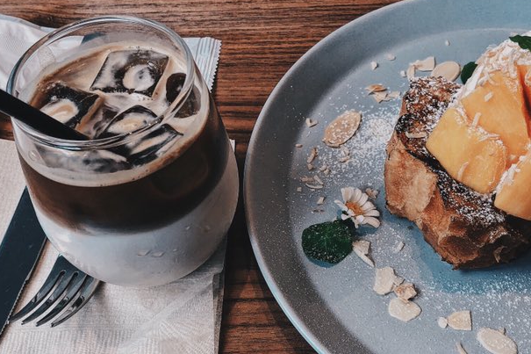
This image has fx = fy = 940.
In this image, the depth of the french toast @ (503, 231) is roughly sixteen inches.
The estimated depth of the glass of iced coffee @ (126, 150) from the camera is fourteen inches.
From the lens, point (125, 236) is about fourteen inches away.
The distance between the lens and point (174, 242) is fifteen inches.
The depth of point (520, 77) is sixteen inches.
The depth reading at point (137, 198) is fourteen inches.
